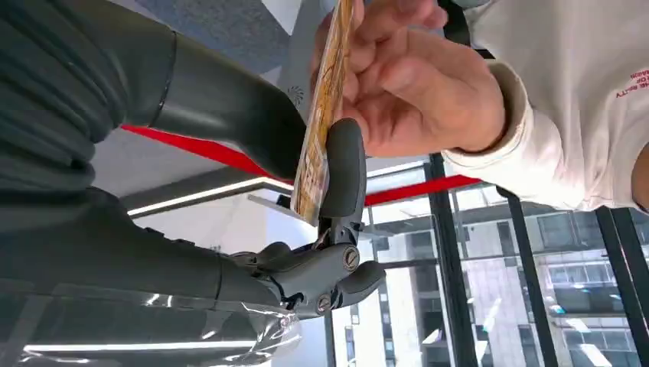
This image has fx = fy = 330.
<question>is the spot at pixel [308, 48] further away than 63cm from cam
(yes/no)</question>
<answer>Yes</answer>
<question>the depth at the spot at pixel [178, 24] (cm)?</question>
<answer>144.0cm</answer>
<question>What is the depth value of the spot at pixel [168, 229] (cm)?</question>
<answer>268.6cm</answer>
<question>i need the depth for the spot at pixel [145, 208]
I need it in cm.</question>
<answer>273.8cm</answer>
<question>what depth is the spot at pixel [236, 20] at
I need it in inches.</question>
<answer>57.4in</answer>
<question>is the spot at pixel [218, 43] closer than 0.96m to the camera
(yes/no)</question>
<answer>No</answer>
